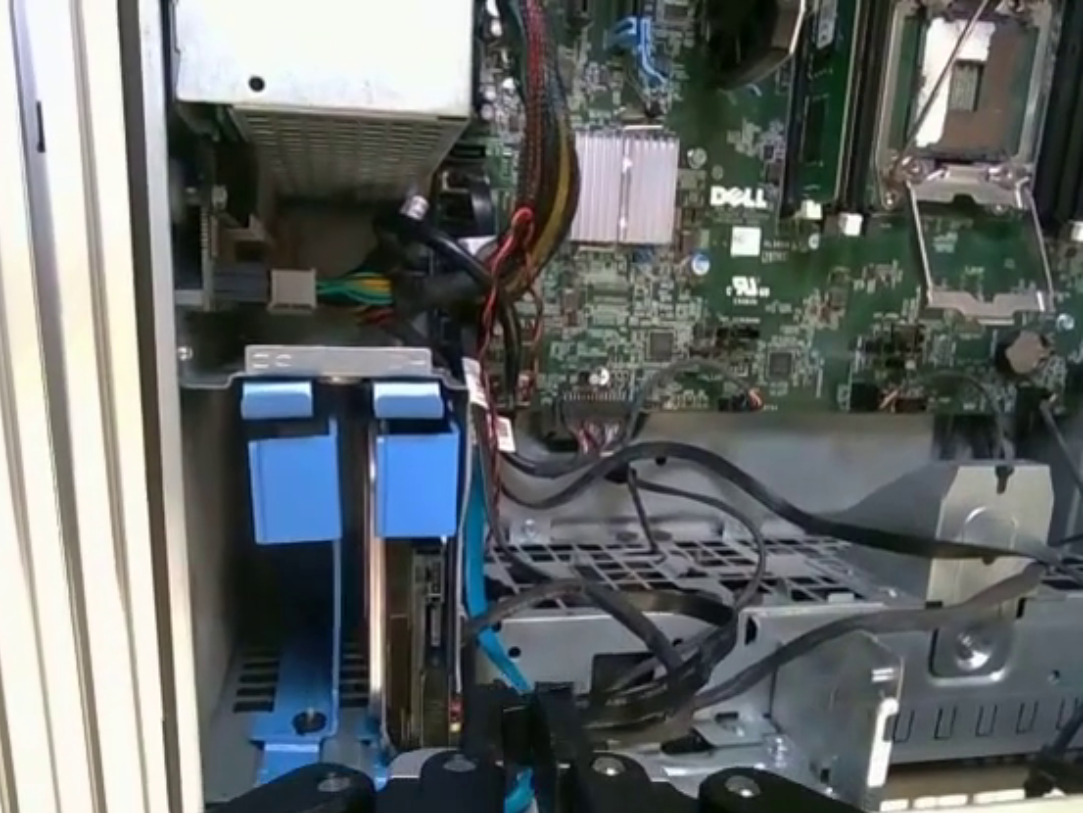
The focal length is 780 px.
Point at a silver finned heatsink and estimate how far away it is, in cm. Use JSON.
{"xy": [627, 196], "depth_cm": 31.4}
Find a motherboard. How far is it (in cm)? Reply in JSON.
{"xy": [758, 255], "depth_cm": 33.7}
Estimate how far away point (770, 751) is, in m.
0.272
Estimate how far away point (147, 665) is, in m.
0.350
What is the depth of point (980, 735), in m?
0.308
